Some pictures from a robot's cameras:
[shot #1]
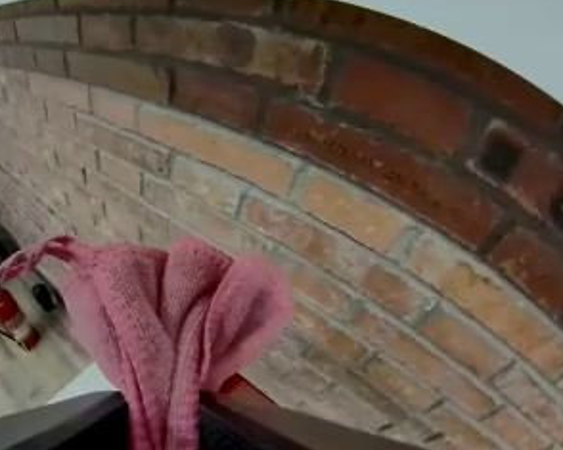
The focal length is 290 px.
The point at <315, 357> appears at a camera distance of 447 millimetres.
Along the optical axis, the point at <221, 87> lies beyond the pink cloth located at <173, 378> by 220 millimetres.
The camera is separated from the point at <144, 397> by 72 millimetres.
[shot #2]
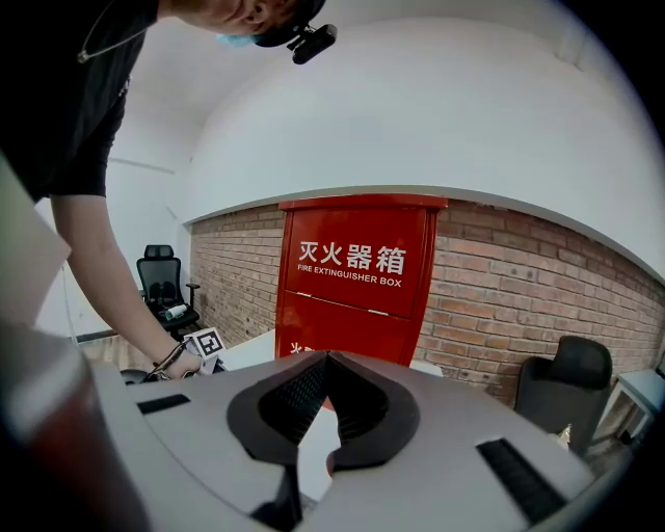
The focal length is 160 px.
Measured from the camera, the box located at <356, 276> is 294 millimetres away.
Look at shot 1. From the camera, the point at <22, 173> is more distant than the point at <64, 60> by 314 millimetres.
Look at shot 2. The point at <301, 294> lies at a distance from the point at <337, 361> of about 274 millimetres.
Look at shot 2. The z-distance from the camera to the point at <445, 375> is 529 millimetres.
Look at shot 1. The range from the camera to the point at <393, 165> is 274 millimetres.
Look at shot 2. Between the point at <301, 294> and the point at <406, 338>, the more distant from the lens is the point at <301, 294>.
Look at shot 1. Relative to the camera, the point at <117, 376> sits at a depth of 76 millimetres.
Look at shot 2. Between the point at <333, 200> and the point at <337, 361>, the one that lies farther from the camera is the point at <333, 200>.
